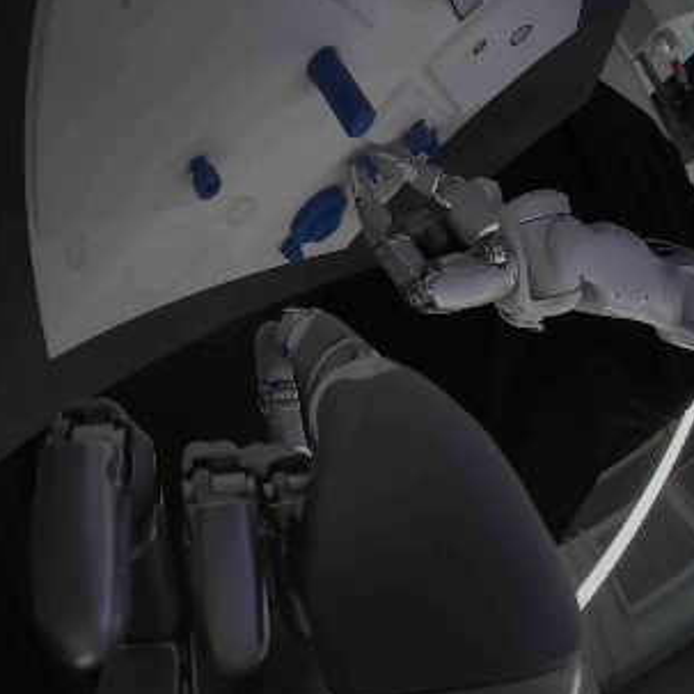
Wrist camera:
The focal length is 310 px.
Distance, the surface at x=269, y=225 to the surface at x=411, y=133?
14.3cm

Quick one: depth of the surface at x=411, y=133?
25.8cm

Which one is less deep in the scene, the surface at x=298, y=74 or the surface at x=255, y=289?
The surface at x=298, y=74

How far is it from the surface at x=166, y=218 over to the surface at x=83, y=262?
5.2cm

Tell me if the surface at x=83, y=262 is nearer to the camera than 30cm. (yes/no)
Yes

